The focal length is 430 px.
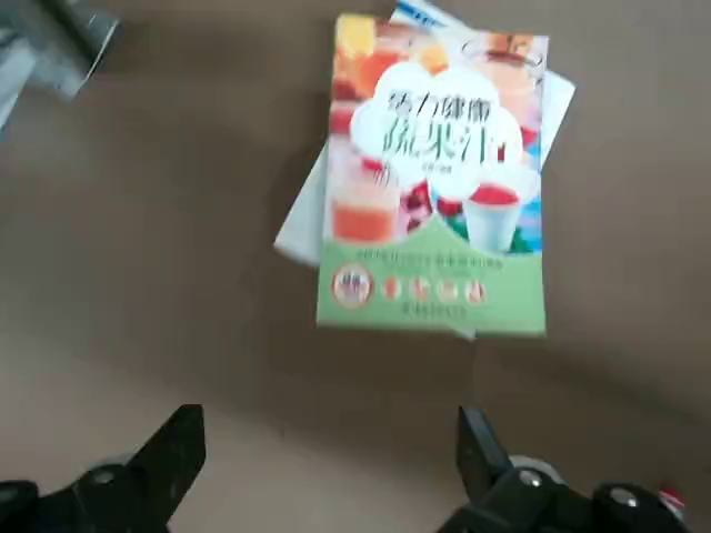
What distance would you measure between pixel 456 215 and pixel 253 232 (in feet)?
0.555

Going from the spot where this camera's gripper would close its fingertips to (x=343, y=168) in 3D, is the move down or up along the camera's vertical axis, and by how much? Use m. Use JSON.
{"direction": "up", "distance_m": 0.133}

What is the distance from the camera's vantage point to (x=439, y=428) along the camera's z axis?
14.74 inches

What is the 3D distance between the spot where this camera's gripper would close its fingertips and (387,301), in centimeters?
17.4

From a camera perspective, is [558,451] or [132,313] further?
[558,451]

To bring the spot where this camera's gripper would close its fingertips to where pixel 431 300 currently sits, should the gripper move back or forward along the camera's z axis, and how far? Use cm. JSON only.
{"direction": "forward", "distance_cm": 17.2}

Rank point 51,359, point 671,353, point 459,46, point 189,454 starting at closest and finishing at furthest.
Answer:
point 189,454
point 51,359
point 459,46
point 671,353

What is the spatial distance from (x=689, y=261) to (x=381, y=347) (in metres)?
0.326

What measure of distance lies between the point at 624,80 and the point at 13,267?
23.22 inches

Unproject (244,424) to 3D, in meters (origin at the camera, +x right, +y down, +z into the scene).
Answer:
(-0.092, 0.125, 0.352)

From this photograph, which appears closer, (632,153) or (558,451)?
(558,451)

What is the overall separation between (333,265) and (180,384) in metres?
0.159

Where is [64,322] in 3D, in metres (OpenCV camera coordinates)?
(-0.232, 0.040, 0.340)

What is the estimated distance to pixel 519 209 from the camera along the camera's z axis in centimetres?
34.9

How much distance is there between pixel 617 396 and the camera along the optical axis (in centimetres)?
40.1

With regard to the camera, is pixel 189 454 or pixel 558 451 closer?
pixel 189 454

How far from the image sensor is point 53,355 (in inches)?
13.23

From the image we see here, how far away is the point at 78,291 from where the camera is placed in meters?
0.344

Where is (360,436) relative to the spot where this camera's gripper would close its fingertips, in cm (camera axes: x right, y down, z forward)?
(1.1, 8.8, 20.8)

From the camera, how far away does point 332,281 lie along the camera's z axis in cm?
32.5

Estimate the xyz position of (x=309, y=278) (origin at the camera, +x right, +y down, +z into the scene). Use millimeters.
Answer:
(-41, 5, 372)

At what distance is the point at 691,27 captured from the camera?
0.459 m

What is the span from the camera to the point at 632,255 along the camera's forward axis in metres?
0.420

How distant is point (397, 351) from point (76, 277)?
0.889ft

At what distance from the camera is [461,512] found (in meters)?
0.078

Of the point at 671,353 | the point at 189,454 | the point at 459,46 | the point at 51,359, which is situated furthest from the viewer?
the point at 671,353

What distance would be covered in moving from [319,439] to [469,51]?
0.354 meters
